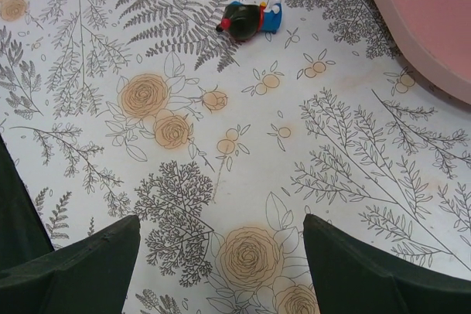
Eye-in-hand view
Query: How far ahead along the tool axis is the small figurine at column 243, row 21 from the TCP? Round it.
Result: 6 in.
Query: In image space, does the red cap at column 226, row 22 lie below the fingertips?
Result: No.
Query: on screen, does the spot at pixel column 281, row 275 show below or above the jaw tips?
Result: Below.
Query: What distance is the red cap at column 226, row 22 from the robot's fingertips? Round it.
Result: 6 in.
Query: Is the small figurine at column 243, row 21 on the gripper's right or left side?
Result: Right.
